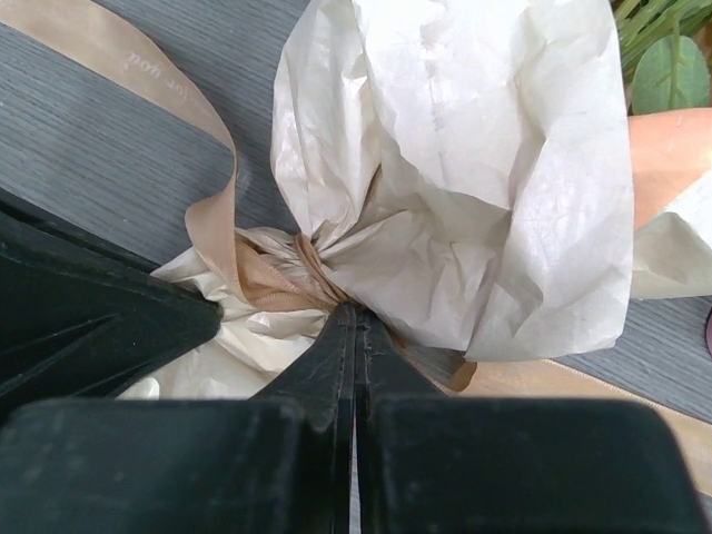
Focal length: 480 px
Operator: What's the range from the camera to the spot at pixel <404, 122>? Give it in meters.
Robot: Looks like 0.113 m.
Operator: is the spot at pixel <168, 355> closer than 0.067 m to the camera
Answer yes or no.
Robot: No
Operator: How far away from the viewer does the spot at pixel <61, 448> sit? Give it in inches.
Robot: The depth is 1.3 in.
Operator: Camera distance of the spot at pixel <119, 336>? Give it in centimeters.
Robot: 13.3 cm, roughly.
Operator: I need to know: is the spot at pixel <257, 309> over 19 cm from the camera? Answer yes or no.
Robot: No
